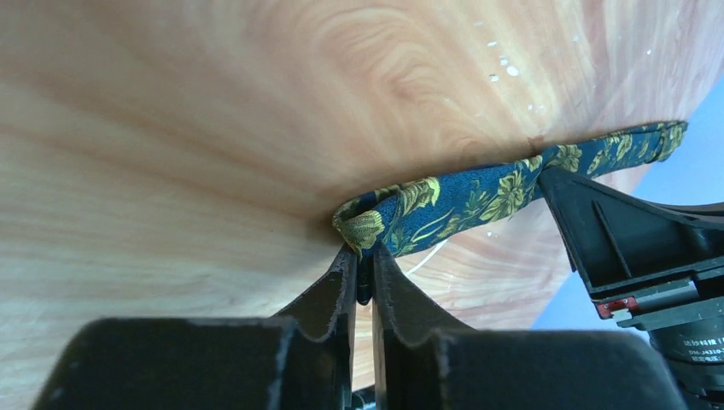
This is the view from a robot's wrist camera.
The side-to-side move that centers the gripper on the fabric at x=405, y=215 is 1.7 cm right.
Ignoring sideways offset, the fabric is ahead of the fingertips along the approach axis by 1.3 cm.
